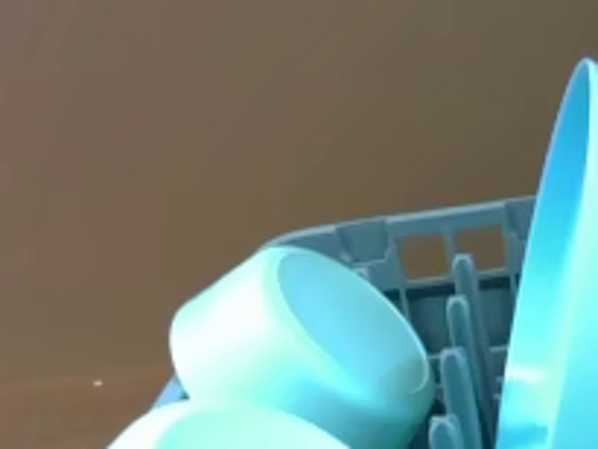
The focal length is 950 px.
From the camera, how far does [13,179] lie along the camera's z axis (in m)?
0.650

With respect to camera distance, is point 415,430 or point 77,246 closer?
point 415,430

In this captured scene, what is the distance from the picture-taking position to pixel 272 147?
61.5 cm

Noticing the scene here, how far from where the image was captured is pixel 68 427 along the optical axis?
0.605m

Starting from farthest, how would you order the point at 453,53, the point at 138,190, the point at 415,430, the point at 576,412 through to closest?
the point at 138,190
the point at 453,53
the point at 415,430
the point at 576,412

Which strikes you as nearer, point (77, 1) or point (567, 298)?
point (567, 298)

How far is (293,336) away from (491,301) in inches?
7.12

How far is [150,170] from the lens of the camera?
63.3 cm

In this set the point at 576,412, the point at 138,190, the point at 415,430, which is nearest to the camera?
the point at 576,412

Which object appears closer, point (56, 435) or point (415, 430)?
point (415, 430)

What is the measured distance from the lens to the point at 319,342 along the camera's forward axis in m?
0.383

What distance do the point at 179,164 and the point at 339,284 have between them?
22.4 centimetres

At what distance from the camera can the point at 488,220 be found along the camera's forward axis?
1.689ft

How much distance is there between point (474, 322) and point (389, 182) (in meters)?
0.128

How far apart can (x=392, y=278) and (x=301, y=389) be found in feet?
0.547

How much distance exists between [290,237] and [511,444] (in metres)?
0.200

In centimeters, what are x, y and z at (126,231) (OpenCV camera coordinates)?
(-10.8, 0.7, 64.8)

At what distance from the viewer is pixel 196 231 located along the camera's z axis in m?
0.640

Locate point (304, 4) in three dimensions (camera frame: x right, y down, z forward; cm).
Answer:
(0.6, -12.9, 58.6)

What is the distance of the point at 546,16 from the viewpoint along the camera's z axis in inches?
22.12

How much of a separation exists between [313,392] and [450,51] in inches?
10.93

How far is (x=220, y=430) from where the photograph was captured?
28.8 cm

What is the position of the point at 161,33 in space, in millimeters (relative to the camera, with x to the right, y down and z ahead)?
(-78, -112, 606)
